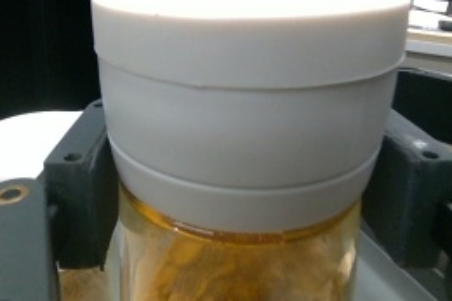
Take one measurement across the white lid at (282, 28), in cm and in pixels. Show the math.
Physical size ~ 5.0 cm
Endpoints: (99, 28), (402, 28)
Apparent size = 402 - 99 = 303 px
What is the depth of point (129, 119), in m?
0.069
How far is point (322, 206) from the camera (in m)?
0.070
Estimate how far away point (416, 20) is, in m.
1.483
